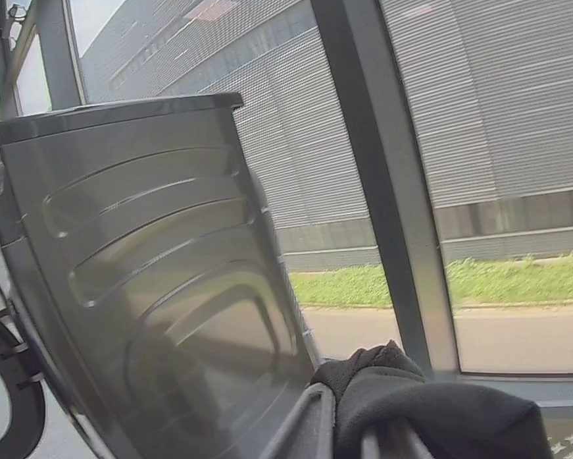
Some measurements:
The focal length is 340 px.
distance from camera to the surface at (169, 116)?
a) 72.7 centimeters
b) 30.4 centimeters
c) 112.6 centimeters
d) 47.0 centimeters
d) 47.0 centimeters
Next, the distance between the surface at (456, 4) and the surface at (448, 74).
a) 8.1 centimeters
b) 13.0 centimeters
b) 13.0 centimeters
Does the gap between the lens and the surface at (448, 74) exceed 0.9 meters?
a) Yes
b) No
b) No
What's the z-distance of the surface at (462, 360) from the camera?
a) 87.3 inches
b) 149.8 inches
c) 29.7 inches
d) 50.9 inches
c) 29.7 inches
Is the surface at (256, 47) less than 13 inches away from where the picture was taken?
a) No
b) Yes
a) No
